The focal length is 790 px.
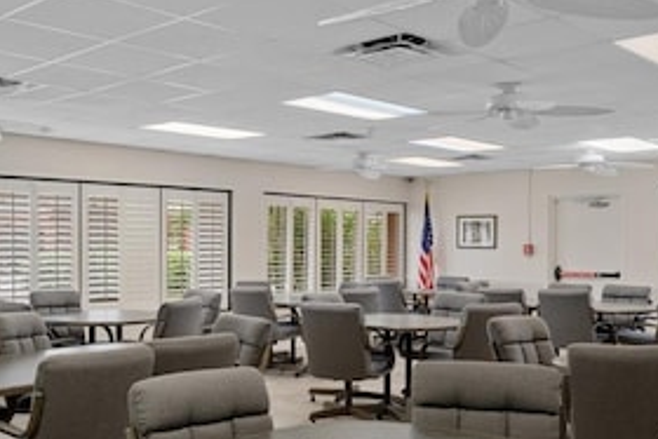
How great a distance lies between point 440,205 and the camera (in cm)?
1320

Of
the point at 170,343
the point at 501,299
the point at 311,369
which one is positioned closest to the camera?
the point at 170,343

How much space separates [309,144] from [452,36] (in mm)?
4287

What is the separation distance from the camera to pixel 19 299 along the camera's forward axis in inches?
319

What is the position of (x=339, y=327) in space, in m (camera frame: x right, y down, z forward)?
(0.07, 0.80, 5.76)

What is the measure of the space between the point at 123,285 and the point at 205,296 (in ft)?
5.88

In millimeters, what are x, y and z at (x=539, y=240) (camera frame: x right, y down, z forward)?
(3087, 351, 12109)

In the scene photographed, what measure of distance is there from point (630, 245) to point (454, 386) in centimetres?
927

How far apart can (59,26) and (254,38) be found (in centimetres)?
109

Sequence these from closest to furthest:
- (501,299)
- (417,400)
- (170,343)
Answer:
(417,400) < (170,343) < (501,299)

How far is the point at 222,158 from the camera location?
10.2 meters

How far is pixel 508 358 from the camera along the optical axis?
4394mm

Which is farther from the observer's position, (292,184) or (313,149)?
(292,184)

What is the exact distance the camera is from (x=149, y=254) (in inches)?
367

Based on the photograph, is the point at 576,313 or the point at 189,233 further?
the point at 189,233

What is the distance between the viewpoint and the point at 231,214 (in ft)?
33.8

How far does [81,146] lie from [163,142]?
93 cm

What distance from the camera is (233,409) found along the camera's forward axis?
2549 millimetres

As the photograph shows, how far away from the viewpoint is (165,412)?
2.39 m

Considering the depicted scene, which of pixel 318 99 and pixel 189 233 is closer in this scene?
pixel 318 99

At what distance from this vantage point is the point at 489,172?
12.5 m

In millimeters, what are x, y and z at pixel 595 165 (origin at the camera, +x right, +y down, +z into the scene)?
(2893, -559, 9086)

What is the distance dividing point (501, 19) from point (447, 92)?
289 centimetres
